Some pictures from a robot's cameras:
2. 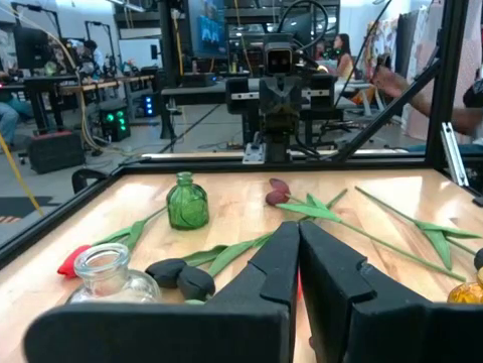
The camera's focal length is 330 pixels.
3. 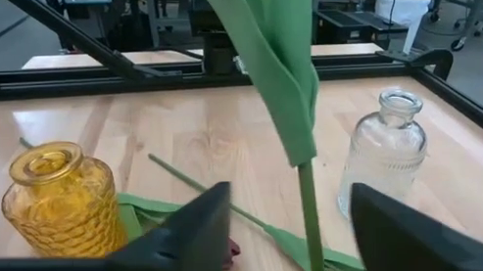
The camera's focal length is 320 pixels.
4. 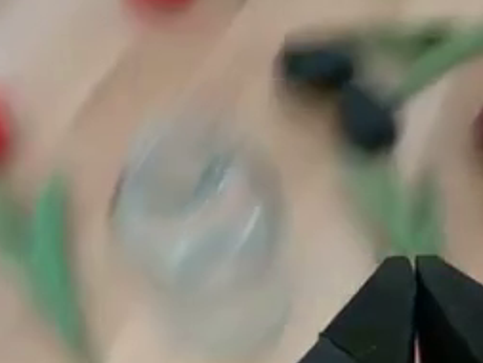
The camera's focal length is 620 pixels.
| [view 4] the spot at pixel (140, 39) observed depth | 0.40 m. |
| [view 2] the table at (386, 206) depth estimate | 0.55 m. |
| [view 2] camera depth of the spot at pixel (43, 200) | 3.04 m. |
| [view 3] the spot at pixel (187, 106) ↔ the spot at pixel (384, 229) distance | 0.43 m. |
